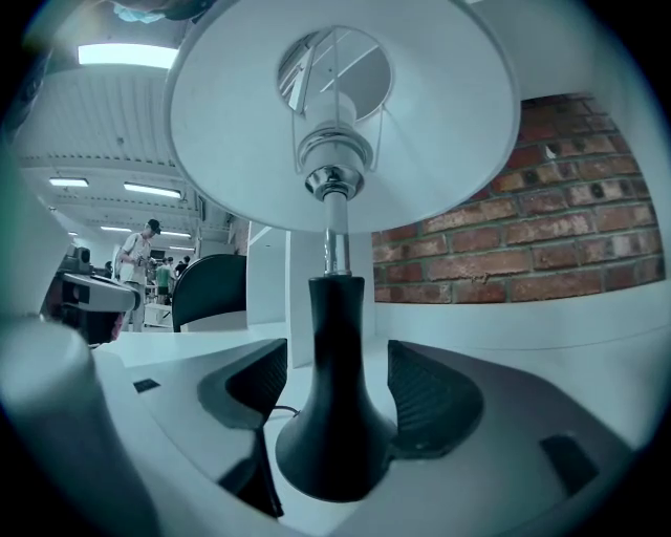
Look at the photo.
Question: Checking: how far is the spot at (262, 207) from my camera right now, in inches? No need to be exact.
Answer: Looks like 5 in.

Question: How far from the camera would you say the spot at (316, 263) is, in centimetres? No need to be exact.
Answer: Approximately 26 cm.

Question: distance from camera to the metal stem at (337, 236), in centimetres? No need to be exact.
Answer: Estimated at 10 cm.

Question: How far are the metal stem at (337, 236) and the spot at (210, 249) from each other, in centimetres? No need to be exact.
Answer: I get 254 cm.

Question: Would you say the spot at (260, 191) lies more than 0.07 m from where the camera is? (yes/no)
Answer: Yes

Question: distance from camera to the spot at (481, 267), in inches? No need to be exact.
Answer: I'd estimate 11 in.

